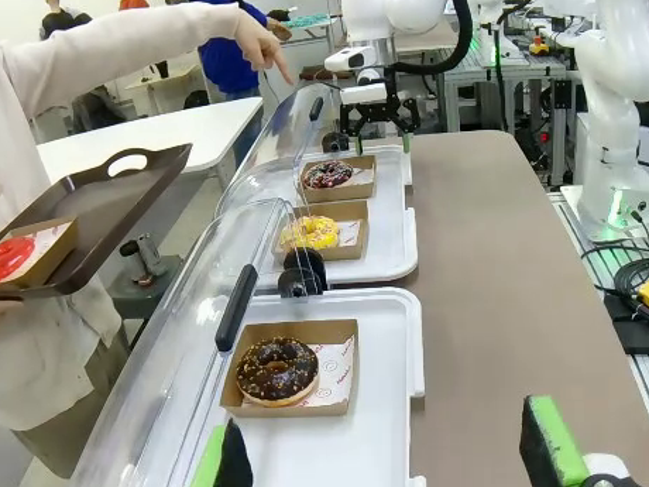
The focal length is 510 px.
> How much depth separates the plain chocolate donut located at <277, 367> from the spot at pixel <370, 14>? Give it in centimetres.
25.9 cm.
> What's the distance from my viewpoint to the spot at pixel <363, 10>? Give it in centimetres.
81.6 cm.
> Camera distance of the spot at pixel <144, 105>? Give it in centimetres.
410.6 cm.
